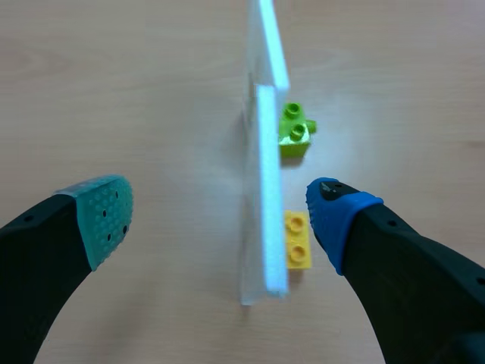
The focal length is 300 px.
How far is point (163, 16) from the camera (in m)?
0.264
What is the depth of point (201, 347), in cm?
17.1
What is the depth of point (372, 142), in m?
0.228
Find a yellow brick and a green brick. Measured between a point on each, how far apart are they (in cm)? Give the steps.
Yellow brick: pixel (297, 241), depth: about 18.7 cm
Green brick: pixel (295, 133), depth: about 20.2 cm
Difference in the image plane: about 7.1 cm
Depth difference = 20.2 - 18.7 = 1.5 cm
Total distance = sqrt(difference in the image plane^2 + depth difference^2) = sqrt(7.1^2 + 1.5^2) = 7.3 cm
